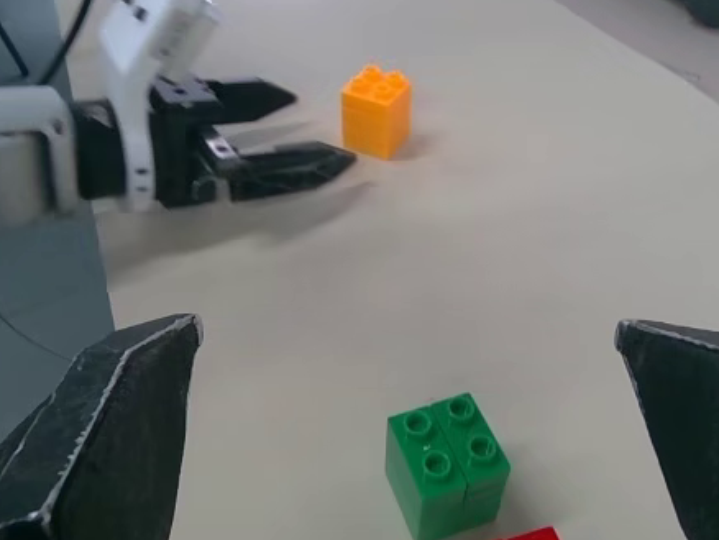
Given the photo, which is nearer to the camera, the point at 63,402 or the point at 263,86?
the point at 63,402

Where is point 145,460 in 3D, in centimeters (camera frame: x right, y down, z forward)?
(-2.5, 2.2, 7.6)

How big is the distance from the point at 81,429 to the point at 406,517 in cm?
17.5

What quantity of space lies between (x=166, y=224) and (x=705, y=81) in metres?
0.366

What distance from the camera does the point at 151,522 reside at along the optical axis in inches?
3.01

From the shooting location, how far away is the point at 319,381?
26.5cm

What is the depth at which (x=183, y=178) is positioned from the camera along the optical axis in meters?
0.330

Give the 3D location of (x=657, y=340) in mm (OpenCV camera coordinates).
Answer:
(43, 10, 93)

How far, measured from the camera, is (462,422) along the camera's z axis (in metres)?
0.212

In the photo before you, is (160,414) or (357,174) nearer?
(160,414)

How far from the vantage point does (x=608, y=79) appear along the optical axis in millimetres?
439

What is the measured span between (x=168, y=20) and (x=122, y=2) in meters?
0.042

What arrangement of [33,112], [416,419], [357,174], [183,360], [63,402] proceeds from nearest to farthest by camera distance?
[63,402] < [183,360] < [416,419] < [33,112] < [357,174]

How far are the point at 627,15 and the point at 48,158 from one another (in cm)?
45.0

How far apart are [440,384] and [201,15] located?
7.57 inches

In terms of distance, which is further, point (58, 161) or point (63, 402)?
point (58, 161)

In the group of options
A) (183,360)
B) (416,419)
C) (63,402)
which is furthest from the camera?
(416,419)

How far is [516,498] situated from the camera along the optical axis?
0.229m

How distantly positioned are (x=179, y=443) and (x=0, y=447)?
29 mm

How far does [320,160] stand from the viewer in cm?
34.4

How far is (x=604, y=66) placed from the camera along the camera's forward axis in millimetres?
453

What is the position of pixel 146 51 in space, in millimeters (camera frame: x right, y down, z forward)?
(-94, -97, 288)

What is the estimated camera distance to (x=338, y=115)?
0.410m
